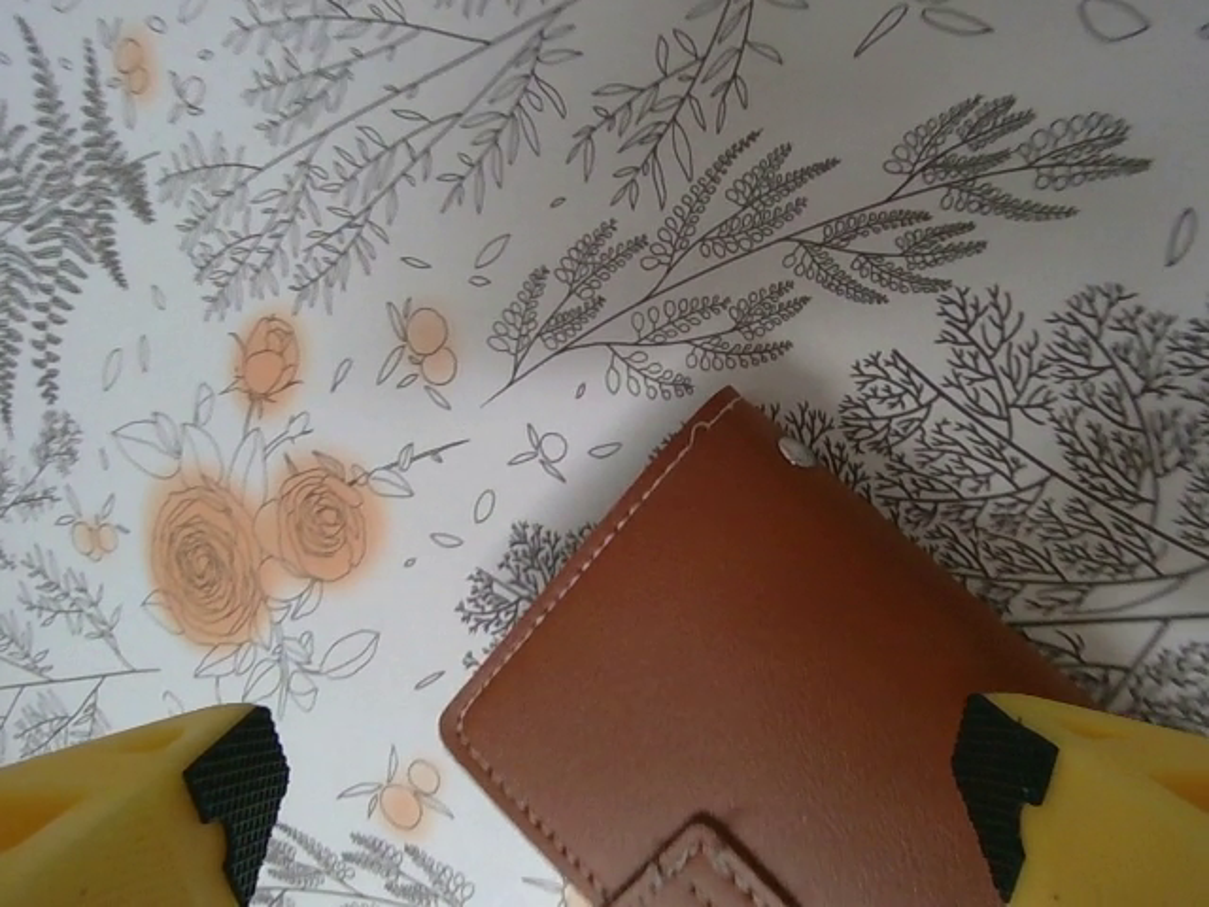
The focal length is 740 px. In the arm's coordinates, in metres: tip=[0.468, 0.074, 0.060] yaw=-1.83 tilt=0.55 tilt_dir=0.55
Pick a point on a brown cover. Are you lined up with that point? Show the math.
Brown cover: pixel (749, 662)
Going straight down, the gripper lands at: (673, 677)
Offset right in the picture ≈ 0.011 m
Offset up in the picture ≈ 0.003 m
Picture right, in the arm's axes = (cos(yaw), sin(yaw)) = (cos(-1.83), sin(-1.83)) = (-0.256, -0.967)
Picture up, in the arm's axes = (-sin(yaw), cos(yaw)) = (0.967, -0.256)
Move = offset right · picture right + offset up · picture up = 0.011 · (-0.256, -0.967) + 0.003 · (0.967, -0.256) = (0.000, -0.011) m
Goal = tip + move = (0.468, 0.074) + (0.000, -0.011) = (0.468, 0.063) m
Distance to move = √(0.000² + (-0.011)²) = 0.011 m
Lined up (within 0.02 m)? 0.011 < 0.02, so yes
